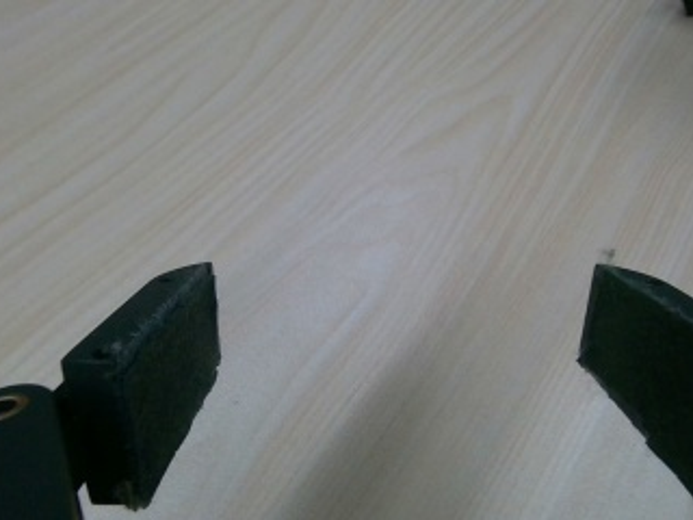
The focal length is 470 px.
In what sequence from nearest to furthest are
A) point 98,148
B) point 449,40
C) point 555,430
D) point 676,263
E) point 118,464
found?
point 118,464 → point 555,430 → point 676,263 → point 98,148 → point 449,40

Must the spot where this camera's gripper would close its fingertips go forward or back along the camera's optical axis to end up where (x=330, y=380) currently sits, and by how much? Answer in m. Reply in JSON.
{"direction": "forward", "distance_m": 0.051}

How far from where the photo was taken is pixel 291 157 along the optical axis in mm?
213

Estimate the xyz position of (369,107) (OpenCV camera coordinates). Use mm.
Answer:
(11, -74, 227)

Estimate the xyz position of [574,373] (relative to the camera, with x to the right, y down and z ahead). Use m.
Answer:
(0.081, 0.040, 0.163)

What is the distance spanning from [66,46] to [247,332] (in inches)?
7.79

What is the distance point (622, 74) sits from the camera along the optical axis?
236 mm

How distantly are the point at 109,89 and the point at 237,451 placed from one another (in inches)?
7.42

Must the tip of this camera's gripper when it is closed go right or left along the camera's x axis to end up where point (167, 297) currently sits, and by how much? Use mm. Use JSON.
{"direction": "left", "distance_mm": 44}

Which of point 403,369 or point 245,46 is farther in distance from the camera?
point 245,46

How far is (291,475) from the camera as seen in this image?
5.89 inches

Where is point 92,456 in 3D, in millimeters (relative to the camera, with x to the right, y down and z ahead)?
(-37, 28, 68)

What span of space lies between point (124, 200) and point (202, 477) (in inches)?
4.69

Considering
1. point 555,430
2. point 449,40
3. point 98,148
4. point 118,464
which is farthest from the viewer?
point 449,40

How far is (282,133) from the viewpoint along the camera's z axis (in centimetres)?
22.0

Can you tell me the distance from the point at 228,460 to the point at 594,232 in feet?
0.54

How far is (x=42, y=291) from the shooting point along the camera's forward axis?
0.18 meters

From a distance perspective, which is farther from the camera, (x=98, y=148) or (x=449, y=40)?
(x=449, y=40)

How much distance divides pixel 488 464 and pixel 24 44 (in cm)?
30.3

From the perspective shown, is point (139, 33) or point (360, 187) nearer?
point (360, 187)

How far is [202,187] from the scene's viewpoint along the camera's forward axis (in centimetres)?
20.6

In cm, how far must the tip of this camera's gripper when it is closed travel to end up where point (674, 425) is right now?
5.9

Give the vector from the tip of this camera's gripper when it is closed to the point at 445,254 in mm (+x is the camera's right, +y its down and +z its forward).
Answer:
(27, -10, 74)

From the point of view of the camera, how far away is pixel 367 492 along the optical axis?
0.482 ft

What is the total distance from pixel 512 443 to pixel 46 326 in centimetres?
17.1

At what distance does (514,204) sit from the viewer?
7.79 inches

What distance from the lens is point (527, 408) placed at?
0.16 m
